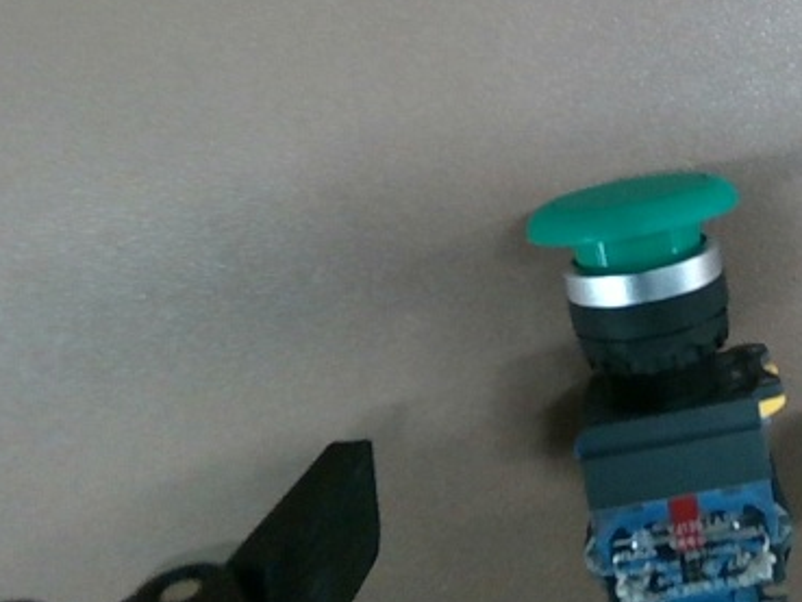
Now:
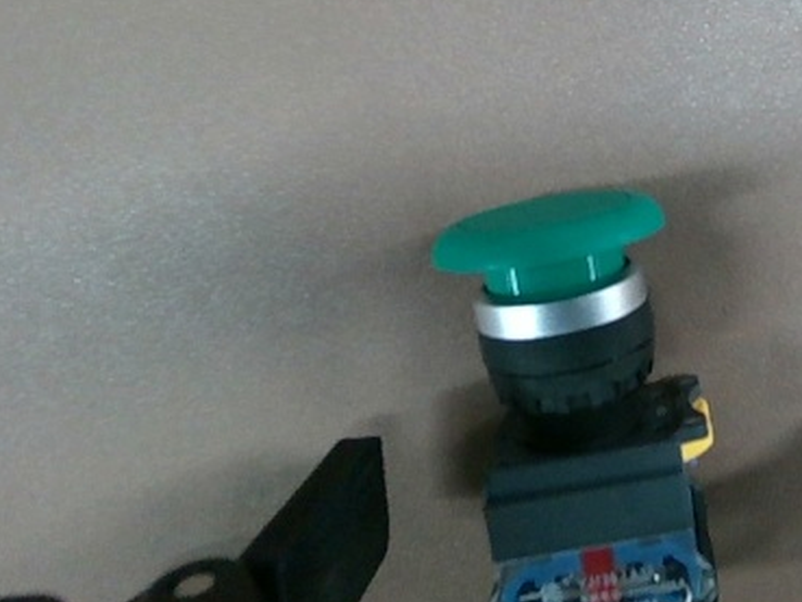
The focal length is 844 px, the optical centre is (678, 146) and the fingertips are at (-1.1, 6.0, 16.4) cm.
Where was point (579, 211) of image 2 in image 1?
[661, 190]
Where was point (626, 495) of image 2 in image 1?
[709, 448]
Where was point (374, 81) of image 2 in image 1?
[460, 75]
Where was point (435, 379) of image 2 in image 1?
[518, 350]
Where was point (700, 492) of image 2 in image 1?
[771, 450]
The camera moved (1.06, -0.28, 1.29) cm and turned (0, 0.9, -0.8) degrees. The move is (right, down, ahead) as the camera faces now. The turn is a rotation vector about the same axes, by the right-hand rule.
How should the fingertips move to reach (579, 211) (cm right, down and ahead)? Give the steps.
Same point in image 1: (661, 190)
Lens distortion: small
Corrected for the turn = (661, 190) rotated by (0, -0.9, 0.8) degrees = (647, 190)
Shift in x = 647 − 579 = 68 px
Pixels from centre = 647 − 678 = -31 px
Depth = (focal length × move right − pixels from centre × move ahead) / shift = (844 × 1.06 − (-31) × 1.29) / 68 = (894.64 − (-39.99)) / 68 = 934.63 / 68 = 13.7 cm
Right of the camera = (x − centre x) × depth / focal length = (579 − 678) × 13.7 / 844 = -1.6 cm
Down from the camera = (y − centre y) × depth / focal length = (211 − 146) × 13.7 / 844 = 1.1 cm
From the fingertips = (right, down, depth) − fingertips = (-1.6, 1.1, 13.7) − (-1.1, 6.0, 16.4) = (-0.5, -4.9, -2.7) cm
Between the fingers? no
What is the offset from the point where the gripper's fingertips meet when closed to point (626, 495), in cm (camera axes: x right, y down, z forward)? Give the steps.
Same point in image 1: (709, 448)
Lens distortion: small
Corrected for the turn = (709, 448) rotated by (0, -0.9, 0.8) degrees = (692, 448)
Shift in x = 692 − 626 = 66 px
Pixels from centre = 692 − 678 = 14 px
Depth = (focal length × move right − pixels from centre × move ahead) / shift = (844 × 1.06 − 14 × 1.29) / 66 = (894.64 − 18.06) / 66 = 876.58 / 66 = 13.3 cm
Right of the camera = (x − centre x) × depth / focal length = (626 − 678) × 13.3 / 844 = -0.8 cm
Down from the camera = (y − centre y) × depth / focal length = (495 − 146) × 13.3 / 844 = 5.5 cm
From the fingertips = (right, down, depth) − fingertips = (-0.8, 5.5, 13.3) − (-1.1, 6.0, 16.4) = (0.3, -0.5, -3.1) cm
Between the fingers? maybe
